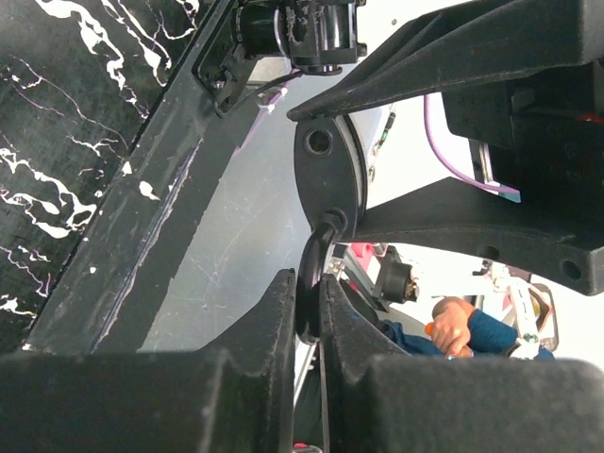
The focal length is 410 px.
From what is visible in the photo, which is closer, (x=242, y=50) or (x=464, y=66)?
(x=464, y=66)

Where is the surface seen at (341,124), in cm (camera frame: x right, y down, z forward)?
(1.6, -4.2, 16.6)

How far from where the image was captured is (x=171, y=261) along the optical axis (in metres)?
0.45

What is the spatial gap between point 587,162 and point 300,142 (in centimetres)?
10.4

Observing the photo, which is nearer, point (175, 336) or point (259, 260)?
point (175, 336)

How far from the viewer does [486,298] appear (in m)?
1.06

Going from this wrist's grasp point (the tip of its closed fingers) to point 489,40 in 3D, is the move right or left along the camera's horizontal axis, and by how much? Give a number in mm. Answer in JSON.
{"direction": "right", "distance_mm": 58}

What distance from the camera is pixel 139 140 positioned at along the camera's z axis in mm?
388

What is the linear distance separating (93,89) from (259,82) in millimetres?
222

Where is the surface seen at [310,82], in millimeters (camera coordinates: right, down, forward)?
(13, -222, 632)

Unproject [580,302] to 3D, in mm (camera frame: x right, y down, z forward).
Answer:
(1466, 399, 2072)

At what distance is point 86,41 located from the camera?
0.33 m

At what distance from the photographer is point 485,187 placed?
21.1 cm

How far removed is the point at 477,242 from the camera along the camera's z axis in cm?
17.1

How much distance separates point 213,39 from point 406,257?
816mm

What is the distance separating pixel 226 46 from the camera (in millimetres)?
454

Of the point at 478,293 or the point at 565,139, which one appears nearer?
the point at 565,139

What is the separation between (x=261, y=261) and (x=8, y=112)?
378 millimetres

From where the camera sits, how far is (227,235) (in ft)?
1.73

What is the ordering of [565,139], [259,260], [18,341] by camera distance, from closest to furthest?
[565,139], [18,341], [259,260]

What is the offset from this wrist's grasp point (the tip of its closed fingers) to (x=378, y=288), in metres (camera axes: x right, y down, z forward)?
(0.201, 0.143, 0.915)

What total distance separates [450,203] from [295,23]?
29.8 centimetres

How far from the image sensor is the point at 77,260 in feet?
1.16

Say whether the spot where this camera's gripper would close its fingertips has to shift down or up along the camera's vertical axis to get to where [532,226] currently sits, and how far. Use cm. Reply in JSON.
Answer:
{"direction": "up", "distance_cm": 1.9}

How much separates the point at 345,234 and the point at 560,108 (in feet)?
0.32

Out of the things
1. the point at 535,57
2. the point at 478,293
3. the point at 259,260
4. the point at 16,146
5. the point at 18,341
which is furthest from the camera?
the point at 478,293

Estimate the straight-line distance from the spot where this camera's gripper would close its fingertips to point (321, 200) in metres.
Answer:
0.04
